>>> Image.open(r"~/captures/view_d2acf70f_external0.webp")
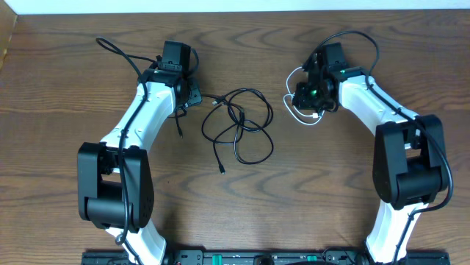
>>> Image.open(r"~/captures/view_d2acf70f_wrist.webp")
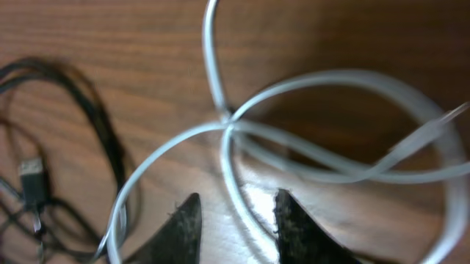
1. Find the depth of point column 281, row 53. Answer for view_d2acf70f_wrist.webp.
Roughly 101 millimetres from the viewpoint.
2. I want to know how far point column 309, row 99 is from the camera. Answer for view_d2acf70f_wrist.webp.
That's 101 millimetres.
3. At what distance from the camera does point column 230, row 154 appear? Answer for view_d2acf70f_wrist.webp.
The camera is 119 millimetres from point column 230, row 154.
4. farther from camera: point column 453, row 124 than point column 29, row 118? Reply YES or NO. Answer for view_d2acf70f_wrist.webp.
NO
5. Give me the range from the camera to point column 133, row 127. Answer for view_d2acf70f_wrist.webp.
Close to 138 millimetres.
